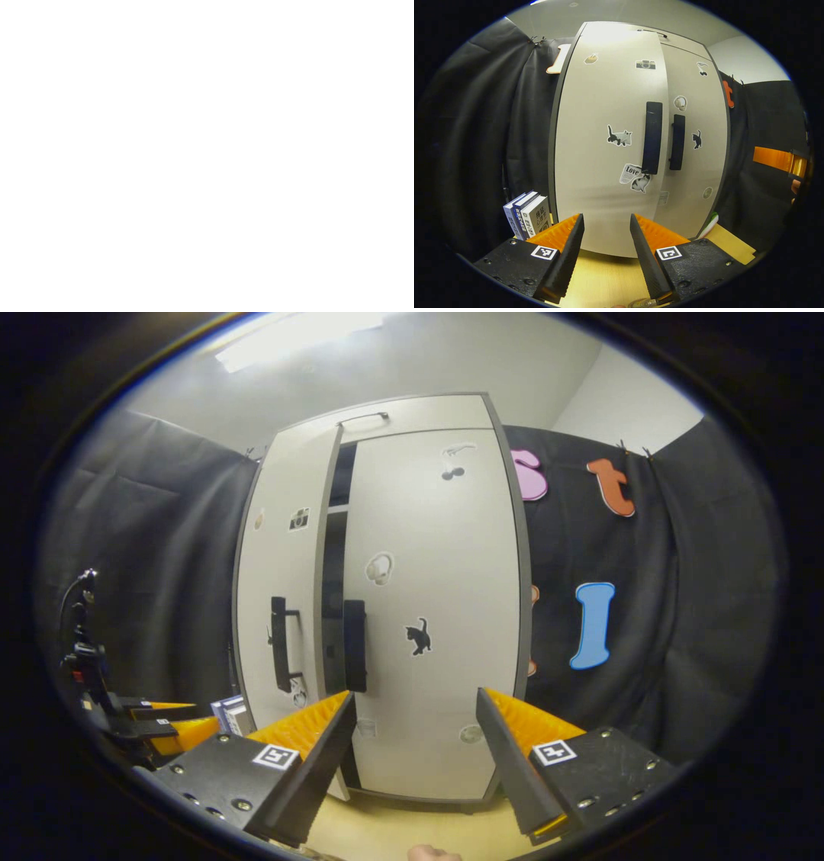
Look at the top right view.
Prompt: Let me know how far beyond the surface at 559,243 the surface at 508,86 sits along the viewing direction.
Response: 35.4 cm.

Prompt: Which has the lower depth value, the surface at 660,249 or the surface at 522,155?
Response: The surface at 660,249.

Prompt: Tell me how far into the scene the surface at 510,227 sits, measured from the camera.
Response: 46.9 cm.

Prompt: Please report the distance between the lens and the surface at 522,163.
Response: 57.1 cm.

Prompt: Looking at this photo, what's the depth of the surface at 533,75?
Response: 54.0 cm.

